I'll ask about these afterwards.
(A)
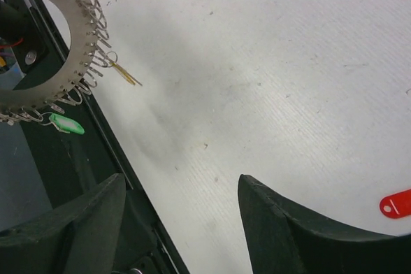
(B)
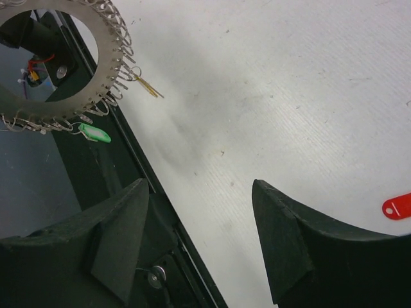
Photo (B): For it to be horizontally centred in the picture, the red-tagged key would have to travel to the left.
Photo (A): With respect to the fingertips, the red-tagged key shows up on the right side of the frame.
